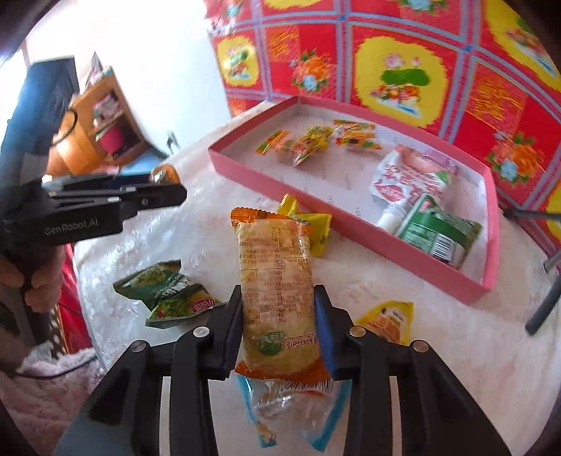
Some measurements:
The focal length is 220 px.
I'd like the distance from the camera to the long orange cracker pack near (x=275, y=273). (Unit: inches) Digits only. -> 4.3
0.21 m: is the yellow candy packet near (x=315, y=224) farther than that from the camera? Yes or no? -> No.
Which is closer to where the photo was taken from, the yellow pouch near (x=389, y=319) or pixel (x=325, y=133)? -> yellow pouch near (x=389, y=319)
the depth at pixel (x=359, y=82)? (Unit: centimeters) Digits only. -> 20.8
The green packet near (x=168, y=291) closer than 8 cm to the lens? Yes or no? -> No.
